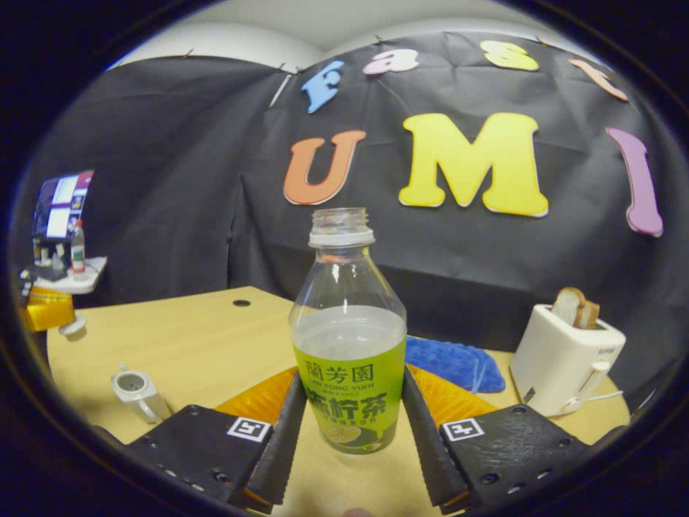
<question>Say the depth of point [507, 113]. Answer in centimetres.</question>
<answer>Roughly 37.8 cm.</answer>
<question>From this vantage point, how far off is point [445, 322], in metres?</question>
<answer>I'd say 0.486 m.</answer>
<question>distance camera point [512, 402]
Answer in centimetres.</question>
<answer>Roughly 23.0 cm.</answer>
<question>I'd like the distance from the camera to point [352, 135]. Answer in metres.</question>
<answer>It's 0.691 m away.</answer>
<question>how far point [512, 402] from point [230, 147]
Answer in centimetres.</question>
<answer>The distance is about 150.4 cm.</answer>
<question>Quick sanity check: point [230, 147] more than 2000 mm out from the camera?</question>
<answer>no</answer>
